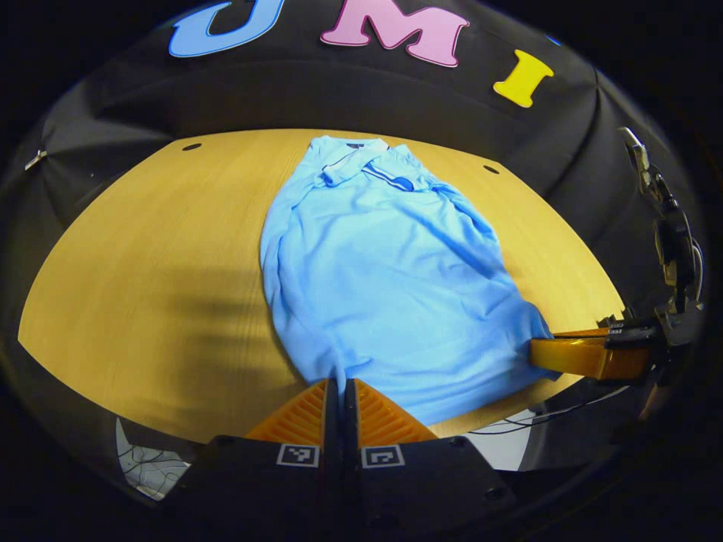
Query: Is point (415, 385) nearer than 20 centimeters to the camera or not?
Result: Yes.
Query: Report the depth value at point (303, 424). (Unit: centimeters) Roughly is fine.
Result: About 8 centimeters.
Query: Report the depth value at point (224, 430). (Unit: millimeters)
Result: About 109 millimeters.
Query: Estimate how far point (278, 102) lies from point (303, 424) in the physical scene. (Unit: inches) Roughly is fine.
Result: About 28 inches.
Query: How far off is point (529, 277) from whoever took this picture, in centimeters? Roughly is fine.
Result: About 27 centimeters.
